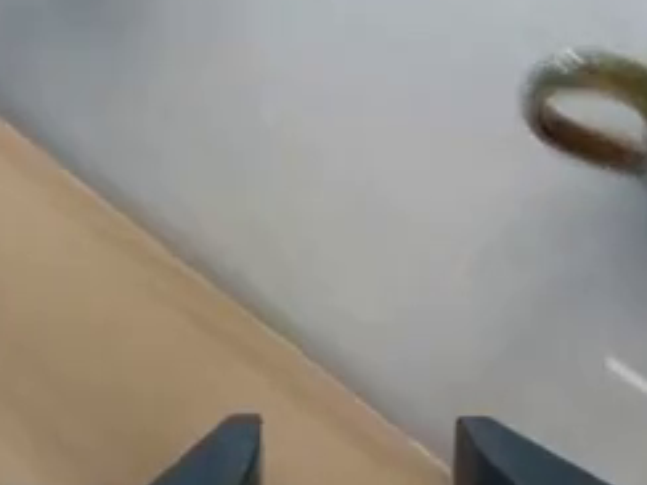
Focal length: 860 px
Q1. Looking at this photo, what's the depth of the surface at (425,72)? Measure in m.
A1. 0.417 metres

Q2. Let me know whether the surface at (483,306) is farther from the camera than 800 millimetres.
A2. no

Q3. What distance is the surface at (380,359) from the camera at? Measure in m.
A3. 0.390 metres

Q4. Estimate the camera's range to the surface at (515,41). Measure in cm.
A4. 41.2 centimetres

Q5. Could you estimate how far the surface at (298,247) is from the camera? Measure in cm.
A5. 40.8 centimetres

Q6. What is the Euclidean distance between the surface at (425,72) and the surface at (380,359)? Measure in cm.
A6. 13.7 centimetres

